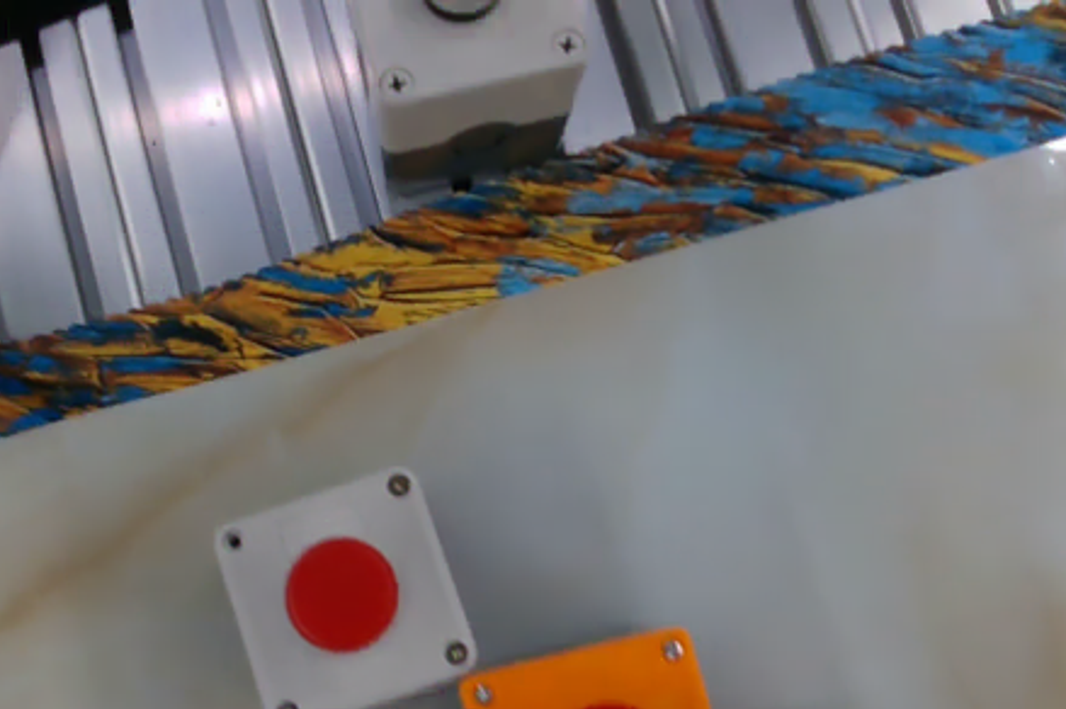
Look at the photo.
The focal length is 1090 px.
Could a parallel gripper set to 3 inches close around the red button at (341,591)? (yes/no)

yes

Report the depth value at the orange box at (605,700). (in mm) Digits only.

359

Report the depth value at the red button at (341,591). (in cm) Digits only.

33.5

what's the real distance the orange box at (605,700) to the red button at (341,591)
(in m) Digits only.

0.097

